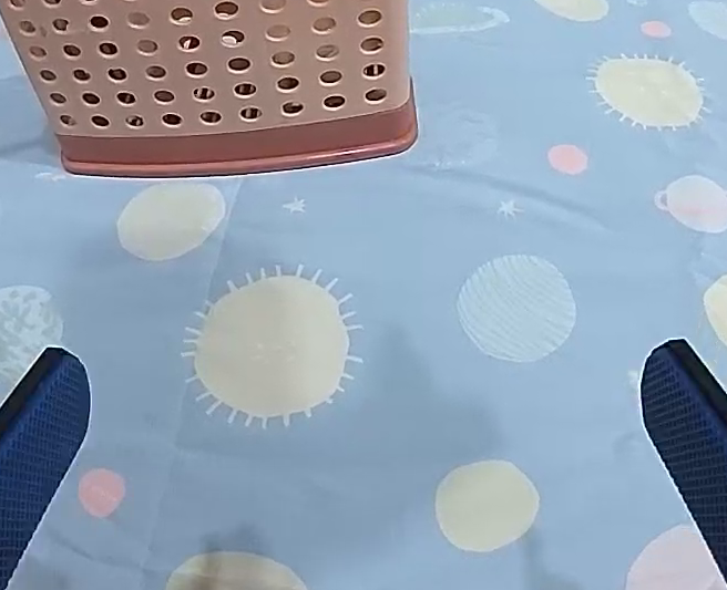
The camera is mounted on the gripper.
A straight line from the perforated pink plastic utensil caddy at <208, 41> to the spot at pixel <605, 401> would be twenty-one centimetres long.
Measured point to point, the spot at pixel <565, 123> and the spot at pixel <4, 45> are thirty-seven centimetres apart.
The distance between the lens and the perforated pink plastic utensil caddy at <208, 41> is twenty-six centimetres.
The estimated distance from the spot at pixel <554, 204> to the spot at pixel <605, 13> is seventeen centimetres.
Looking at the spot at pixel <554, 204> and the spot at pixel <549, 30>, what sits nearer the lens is the spot at pixel <554, 204>.
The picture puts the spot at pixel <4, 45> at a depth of forty-one centimetres.
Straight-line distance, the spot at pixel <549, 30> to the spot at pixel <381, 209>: seventeen centimetres.
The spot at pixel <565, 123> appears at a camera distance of thirty-three centimetres.
